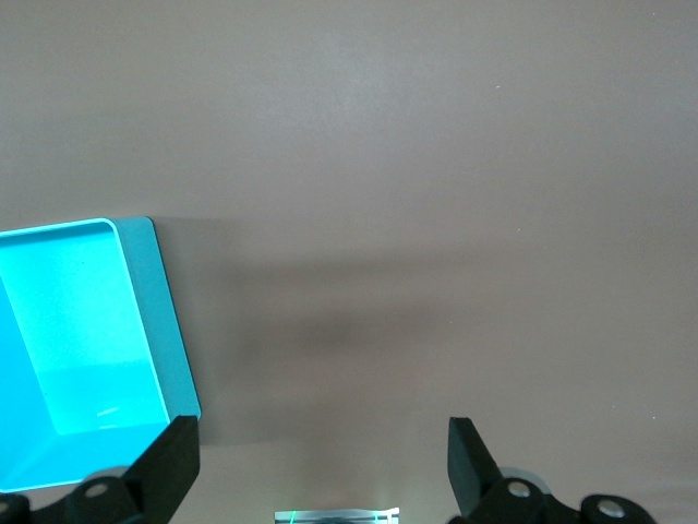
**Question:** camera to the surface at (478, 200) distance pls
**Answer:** 0.547m

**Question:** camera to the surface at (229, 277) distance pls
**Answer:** 0.575m

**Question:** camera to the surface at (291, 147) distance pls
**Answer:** 0.532m

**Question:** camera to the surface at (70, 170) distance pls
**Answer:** 0.540m

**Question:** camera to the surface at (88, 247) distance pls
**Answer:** 0.563m

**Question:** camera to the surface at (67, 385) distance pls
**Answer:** 0.613m

